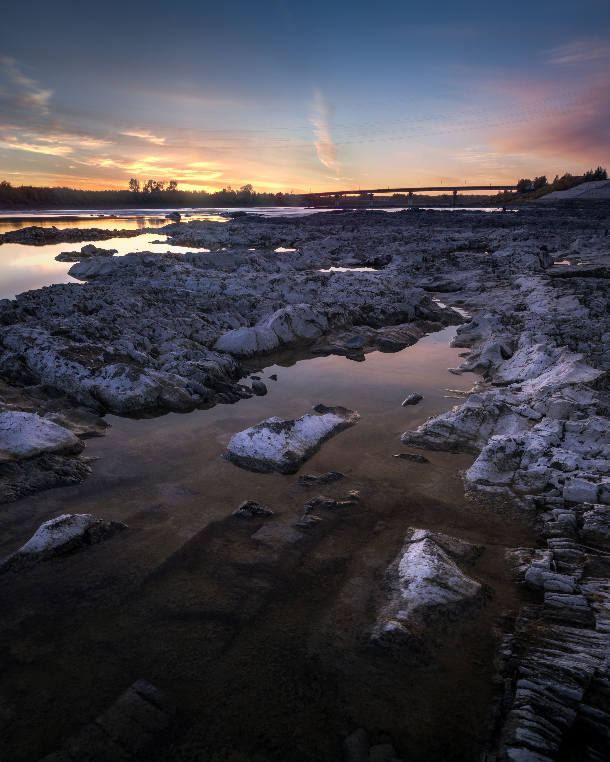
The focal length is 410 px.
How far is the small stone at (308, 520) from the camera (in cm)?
335.4
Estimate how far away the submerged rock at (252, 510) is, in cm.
347.1
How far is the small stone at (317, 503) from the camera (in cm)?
357.0
